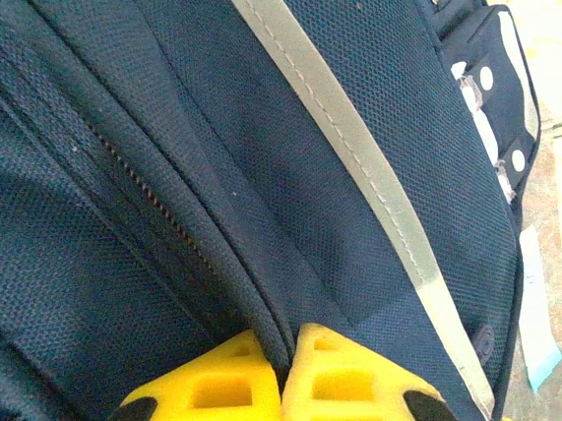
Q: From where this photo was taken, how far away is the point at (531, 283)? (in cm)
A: About 43.6 centimetres.
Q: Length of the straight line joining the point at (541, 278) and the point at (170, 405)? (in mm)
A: About 533 millimetres.
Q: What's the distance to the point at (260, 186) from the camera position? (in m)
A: About 0.104 metres.
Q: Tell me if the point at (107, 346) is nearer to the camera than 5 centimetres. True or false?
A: False.
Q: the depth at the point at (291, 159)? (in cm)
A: About 10.7 centimetres.
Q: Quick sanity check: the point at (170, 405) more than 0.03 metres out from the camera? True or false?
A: True.
